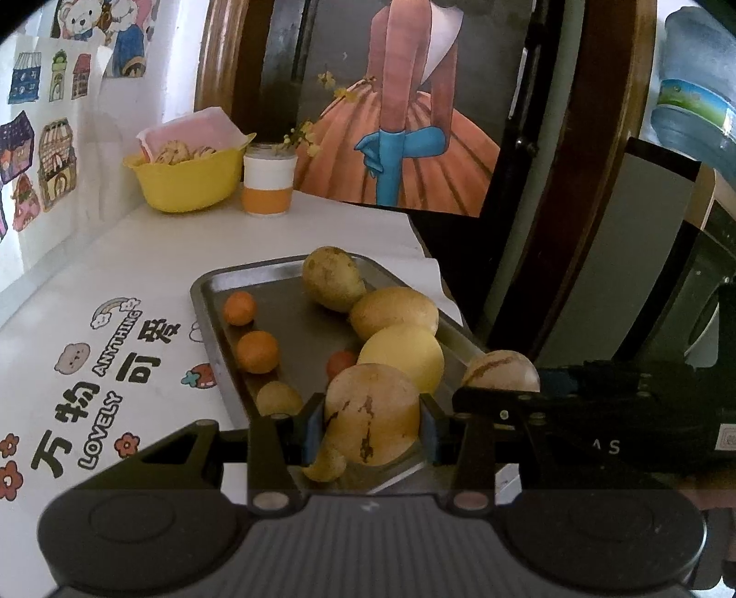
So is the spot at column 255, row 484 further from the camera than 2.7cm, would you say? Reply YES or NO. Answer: YES
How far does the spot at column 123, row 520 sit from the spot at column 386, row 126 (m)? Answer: ~0.916m
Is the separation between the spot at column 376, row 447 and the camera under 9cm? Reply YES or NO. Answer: NO
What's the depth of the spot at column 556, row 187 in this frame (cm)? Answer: ~81.9cm
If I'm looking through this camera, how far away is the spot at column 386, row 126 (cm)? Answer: ~78.3cm
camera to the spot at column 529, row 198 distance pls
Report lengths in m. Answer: ~0.960m
